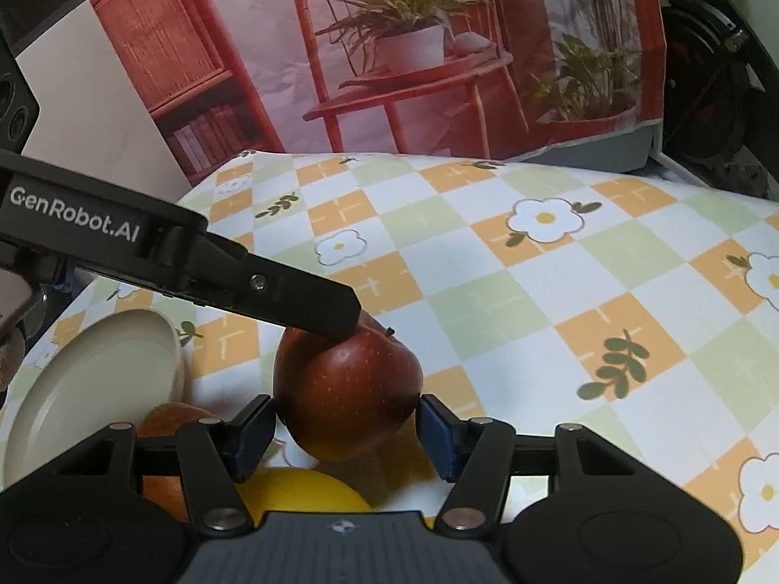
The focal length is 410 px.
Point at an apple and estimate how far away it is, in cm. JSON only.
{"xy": [349, 395], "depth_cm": 12.2}
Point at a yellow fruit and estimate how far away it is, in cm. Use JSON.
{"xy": [305, 490], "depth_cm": 13.0}
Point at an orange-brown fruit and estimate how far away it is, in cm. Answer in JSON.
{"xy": [165, 422], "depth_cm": 15.7}
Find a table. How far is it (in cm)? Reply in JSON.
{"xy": [537, 324], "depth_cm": 20.2}
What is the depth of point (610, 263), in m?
0.210
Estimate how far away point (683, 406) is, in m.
0.135
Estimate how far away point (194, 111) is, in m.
0.682
